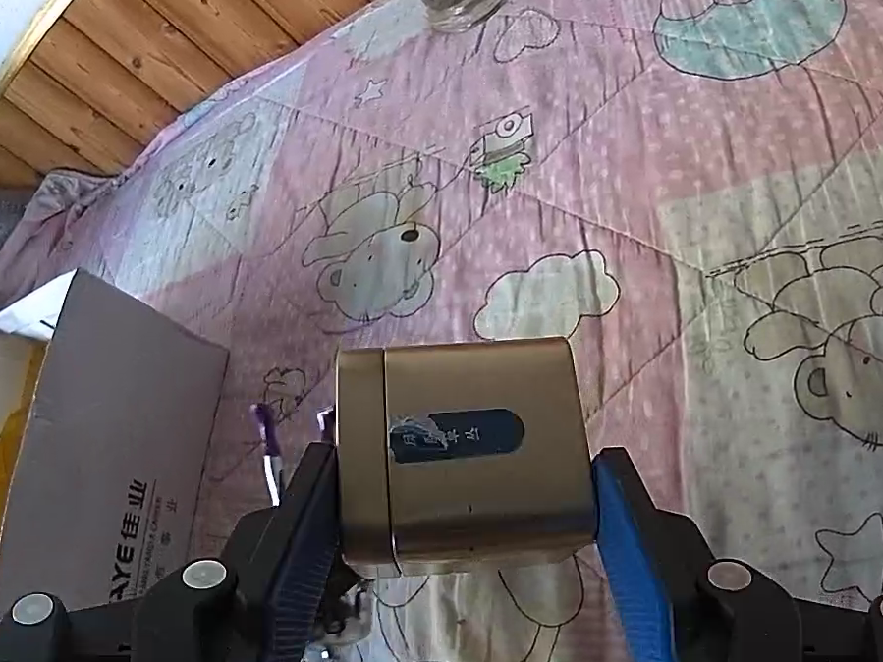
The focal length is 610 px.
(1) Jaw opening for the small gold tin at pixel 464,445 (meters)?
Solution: 0.050 meters
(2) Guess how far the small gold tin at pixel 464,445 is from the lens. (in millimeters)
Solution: 120 millimeters
